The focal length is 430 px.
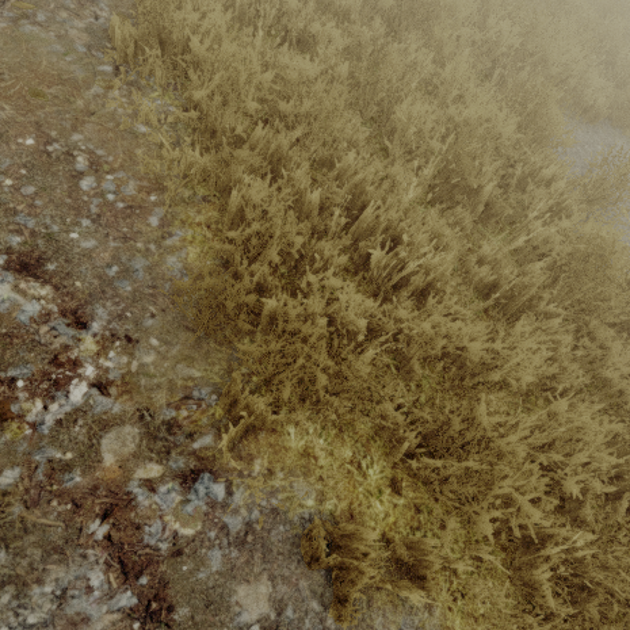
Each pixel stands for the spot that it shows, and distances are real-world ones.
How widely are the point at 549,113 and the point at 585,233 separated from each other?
1572 millimetres

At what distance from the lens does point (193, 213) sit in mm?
2878

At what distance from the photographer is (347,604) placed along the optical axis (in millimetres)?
1770

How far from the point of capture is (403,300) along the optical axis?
284 centimetres

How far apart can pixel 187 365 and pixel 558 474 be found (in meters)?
2.20

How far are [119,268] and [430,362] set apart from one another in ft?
6.78

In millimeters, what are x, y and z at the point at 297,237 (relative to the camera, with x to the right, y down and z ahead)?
(-102, -411, 2450)

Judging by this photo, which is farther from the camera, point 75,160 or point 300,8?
point 300,8

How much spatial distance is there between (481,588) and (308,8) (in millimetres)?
4706

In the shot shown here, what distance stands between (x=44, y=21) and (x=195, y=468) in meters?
3.35

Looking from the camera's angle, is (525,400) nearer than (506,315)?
Yes

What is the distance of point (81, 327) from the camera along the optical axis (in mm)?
2199

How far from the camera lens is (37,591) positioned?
157cm

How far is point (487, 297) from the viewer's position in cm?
356

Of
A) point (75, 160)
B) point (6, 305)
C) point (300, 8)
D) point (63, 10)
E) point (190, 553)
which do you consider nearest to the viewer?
point (190, 553)

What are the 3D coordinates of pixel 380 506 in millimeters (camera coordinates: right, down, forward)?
(359, 1068, 2317)

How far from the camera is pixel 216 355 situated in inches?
94.9

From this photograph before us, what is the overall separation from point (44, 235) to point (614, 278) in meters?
3.80

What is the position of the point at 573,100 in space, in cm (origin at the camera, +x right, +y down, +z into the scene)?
(356, -290, 647)

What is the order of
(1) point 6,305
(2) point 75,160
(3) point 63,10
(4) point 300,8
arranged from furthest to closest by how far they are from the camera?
(4) point 300,8 → (3) point 63,10 → (2) point 75,160 → (1) point 6,305

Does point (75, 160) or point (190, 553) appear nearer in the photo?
point (190, 553)

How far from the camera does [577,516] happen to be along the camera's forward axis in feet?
8.80

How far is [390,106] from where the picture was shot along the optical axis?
13.5 feet
